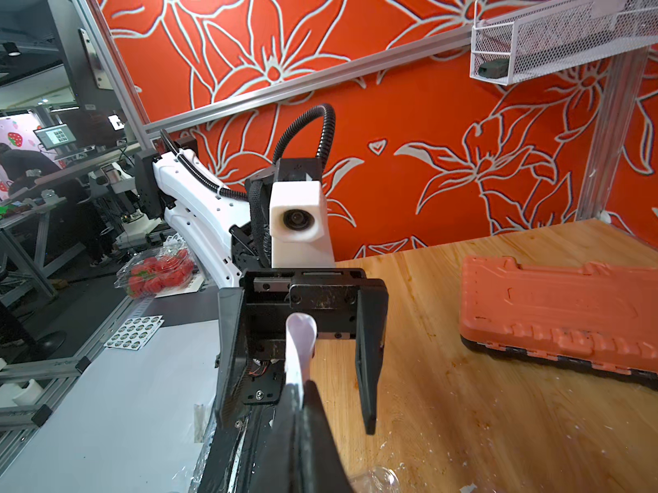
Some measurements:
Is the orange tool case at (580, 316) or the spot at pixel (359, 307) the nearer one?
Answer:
Of the orange tool case at (580, 316) and the spot at pixel (359, 307), the one in front from the camera's view is the spot at pixel (359, 307).
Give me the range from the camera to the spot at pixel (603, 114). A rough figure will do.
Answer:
The scene depth at the spot at pixel (603, 114) is 26 inches.
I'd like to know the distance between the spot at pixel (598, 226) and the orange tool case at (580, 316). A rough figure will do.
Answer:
Measured point to point, the spot at pixel (598, 226) and the orange tool case at (580, 316) are 15 inches apart.
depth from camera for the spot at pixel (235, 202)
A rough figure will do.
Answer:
The image puts the spot at pixel (235, 202) at a depth of 16 inches.
